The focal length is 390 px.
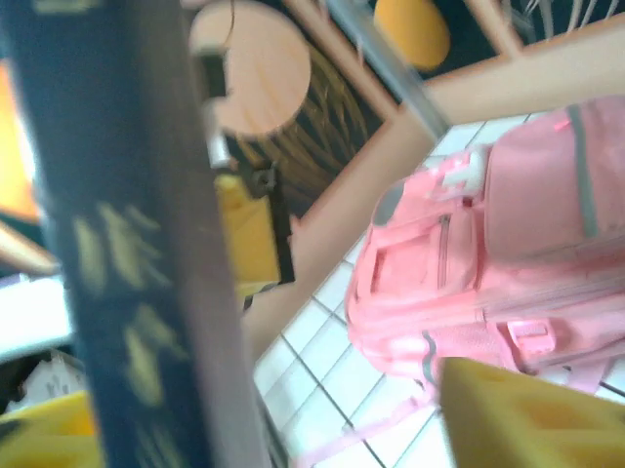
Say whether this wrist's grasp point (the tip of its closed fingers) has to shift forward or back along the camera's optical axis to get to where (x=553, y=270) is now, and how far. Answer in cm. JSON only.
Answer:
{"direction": "forward", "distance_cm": 23.9}

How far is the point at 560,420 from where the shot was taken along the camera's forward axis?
69 mm

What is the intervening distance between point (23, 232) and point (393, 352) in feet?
2.084

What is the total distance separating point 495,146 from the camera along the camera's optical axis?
47.7 cm

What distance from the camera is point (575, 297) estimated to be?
320 mm

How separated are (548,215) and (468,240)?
0.077 m

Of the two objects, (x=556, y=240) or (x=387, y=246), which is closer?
(x=556, y=240)

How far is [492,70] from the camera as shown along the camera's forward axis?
0.698m

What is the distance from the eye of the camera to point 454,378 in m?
0.083

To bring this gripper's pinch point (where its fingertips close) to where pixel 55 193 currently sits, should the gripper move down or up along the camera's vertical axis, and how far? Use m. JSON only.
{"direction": "up", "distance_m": 0.039}

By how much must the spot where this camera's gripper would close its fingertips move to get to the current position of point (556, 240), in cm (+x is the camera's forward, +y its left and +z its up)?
(24.2, -21.2, 3.2)

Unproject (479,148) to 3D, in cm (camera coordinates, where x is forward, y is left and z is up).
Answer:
(51.1, -22.3, 11.9)

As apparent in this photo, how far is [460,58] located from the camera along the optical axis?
730 mm

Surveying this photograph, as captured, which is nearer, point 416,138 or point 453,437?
point 453,437

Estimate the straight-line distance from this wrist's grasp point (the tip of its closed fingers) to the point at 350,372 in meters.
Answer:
0.520

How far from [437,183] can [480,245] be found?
15.0cm

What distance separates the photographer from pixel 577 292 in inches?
12.55

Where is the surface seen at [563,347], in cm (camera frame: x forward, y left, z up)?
(32.9, -21.7, -9.5)

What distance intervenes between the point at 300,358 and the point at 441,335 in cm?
36.4

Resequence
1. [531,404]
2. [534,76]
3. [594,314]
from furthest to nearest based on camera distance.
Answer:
1. [534,76]
2. [594,314]
3. [531,404]

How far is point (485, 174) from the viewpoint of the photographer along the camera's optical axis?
0.464m

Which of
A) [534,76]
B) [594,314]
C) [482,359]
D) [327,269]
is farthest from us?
[327,269]

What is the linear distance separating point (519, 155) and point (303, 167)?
47.0cm

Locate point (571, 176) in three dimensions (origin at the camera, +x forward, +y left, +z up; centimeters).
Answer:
(36.0, -24.5, 5.8)

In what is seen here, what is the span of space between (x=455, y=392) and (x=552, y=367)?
33.2 cm

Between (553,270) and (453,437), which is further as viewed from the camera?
(553,270)

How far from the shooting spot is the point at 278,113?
31.15 inches
